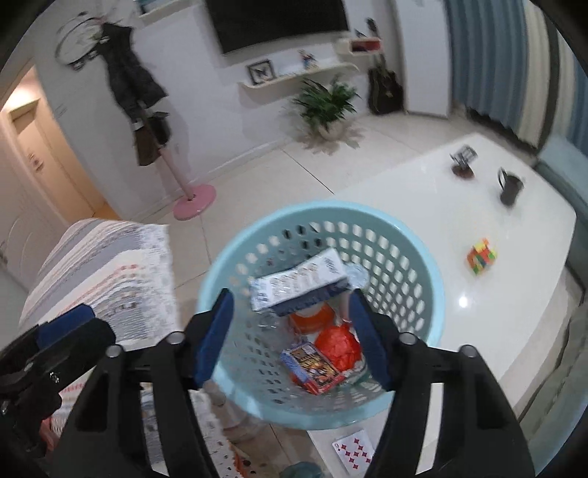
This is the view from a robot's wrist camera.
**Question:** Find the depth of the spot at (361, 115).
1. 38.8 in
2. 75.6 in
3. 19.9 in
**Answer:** 2

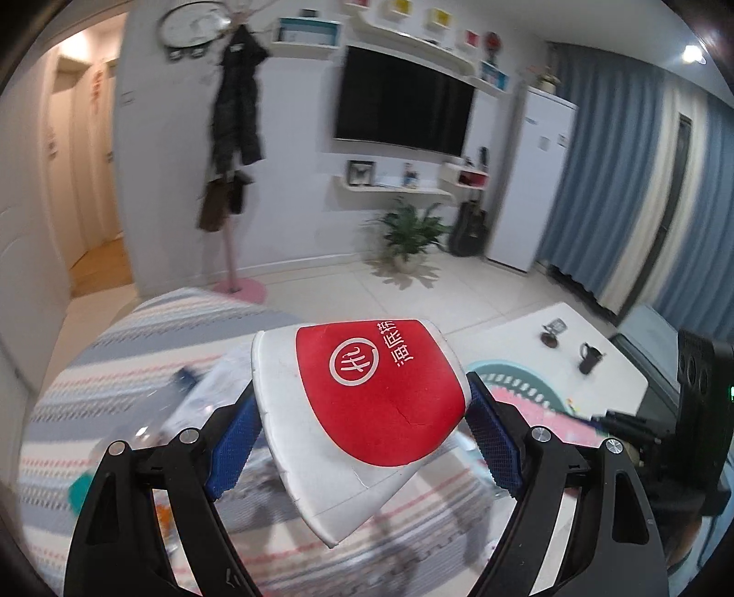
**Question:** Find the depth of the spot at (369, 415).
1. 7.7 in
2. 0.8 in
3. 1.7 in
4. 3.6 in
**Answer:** 4

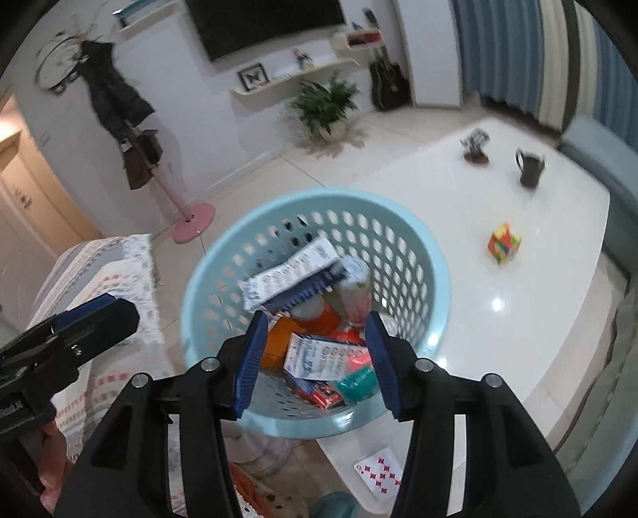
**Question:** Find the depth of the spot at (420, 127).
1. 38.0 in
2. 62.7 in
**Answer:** 2

